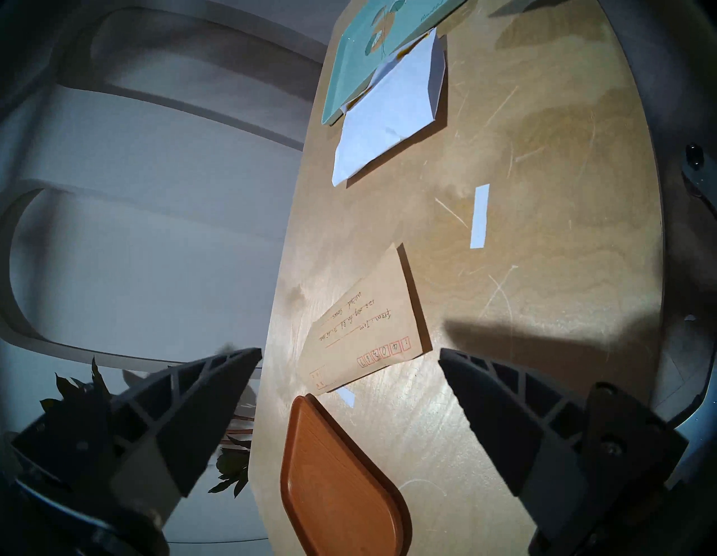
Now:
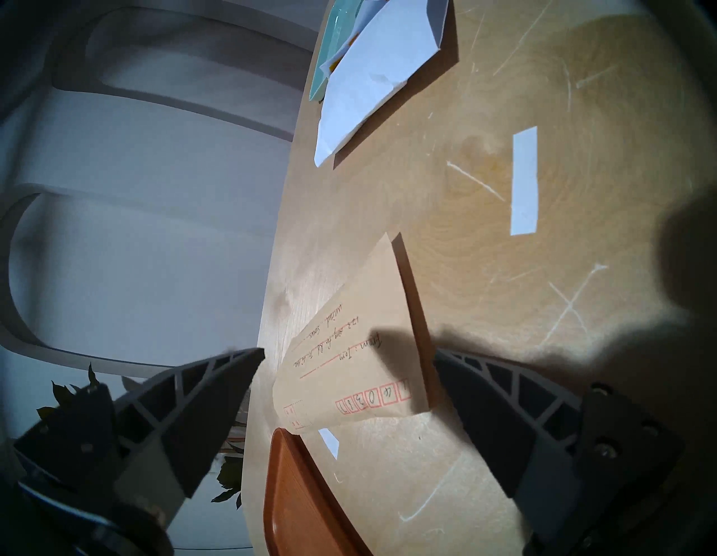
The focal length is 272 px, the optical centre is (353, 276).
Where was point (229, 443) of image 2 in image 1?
[227, 435]
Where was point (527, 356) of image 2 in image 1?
[477, 315]
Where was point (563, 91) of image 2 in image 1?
[507, 162]
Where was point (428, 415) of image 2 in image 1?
[422, 358]
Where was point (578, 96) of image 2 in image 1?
[515, 167]
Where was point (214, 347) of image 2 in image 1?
[213, 343]
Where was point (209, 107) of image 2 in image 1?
[212, 111]
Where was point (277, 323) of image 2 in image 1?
[290, 315]
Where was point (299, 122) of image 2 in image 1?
[309, 136]
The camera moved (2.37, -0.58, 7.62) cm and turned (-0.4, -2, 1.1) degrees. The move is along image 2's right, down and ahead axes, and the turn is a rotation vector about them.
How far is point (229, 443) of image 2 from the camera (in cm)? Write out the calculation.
Match in image 1: (227, 435)
Lens distortion: too large to triangulate
Estimated depth ≈ 112.7 cm
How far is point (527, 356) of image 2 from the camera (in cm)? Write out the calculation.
Match in image 1: (477, 315)
Lens distortion: too large to triangulate
Estimated depth ≈ 8.9 cm
